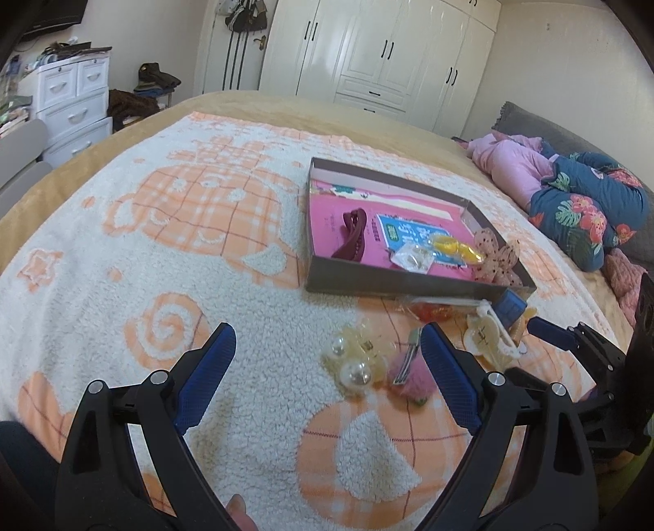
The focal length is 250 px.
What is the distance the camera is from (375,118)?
124.3 centimetres

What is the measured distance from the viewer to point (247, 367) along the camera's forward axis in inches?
5.63

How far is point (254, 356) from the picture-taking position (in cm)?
15.0

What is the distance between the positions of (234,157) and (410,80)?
2.643 metres

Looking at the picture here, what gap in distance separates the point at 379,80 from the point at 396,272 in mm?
2716

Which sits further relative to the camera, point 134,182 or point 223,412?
point 134,182

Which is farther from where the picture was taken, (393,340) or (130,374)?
(393,340)

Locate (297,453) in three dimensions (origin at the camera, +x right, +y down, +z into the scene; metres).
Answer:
(-0.016, 0.108, 0.110)

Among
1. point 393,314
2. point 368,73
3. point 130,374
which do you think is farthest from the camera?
point 368,73

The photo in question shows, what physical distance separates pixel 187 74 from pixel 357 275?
3330 mm

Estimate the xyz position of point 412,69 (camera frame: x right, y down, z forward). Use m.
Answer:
(0.907, -2.015, 1.984)

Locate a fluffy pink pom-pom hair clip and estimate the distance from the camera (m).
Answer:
[404,378], 0.144 m

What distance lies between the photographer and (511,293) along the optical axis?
214mm

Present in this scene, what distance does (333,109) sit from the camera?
3.724 feet

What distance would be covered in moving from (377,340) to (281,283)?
0.307ft

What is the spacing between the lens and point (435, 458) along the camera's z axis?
116 millimetres

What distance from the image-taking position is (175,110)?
2.017 feet

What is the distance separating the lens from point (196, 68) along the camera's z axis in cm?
214.4
